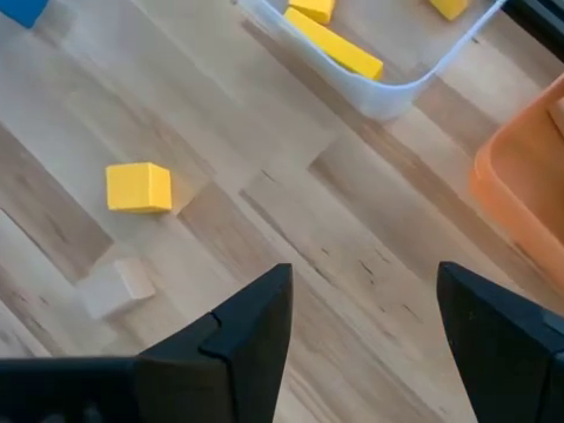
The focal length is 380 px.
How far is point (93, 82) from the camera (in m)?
0.289
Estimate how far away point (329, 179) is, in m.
0.275
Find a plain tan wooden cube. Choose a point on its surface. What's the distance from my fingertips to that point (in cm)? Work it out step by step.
Where the fingertips would meet: pixel (371, 277), depth ≈ 10.9 cm
Plain tan wooden cube: pixel (119, 286), depth ≈ 24.3 cm
Ahead = object depth - fingertip depth = 24.3 - 10.9 = 13.4 cm
Right of the fingertips ≈ -14.9 cm
Down from the fingertips ≈ 2.9 cm
Straight-line distance = sqrt(ahead^2 + right^2 + down^2) = sqrt(13.4^2 + (-14.9)^2 + 2.9^2) = 20.2 cm
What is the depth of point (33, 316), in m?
0.273
